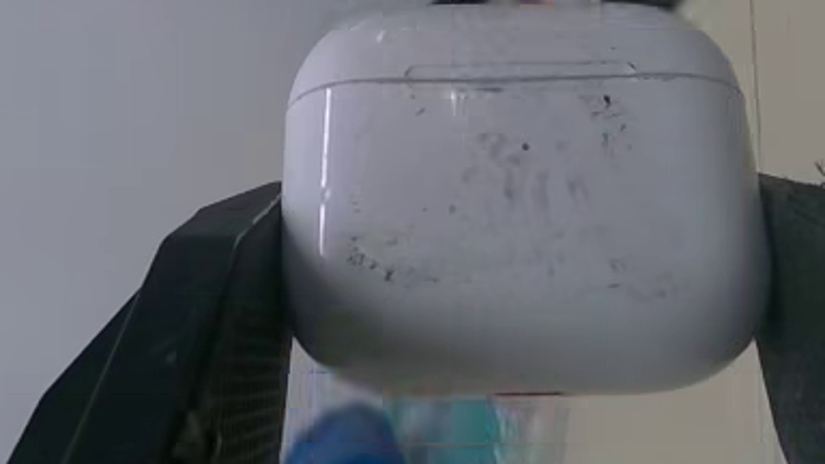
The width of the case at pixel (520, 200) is 5.0 cm.
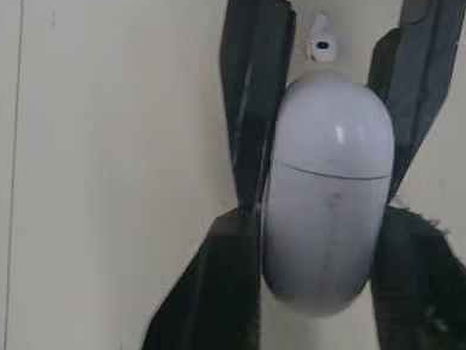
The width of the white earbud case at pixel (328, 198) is 2.0 cm.
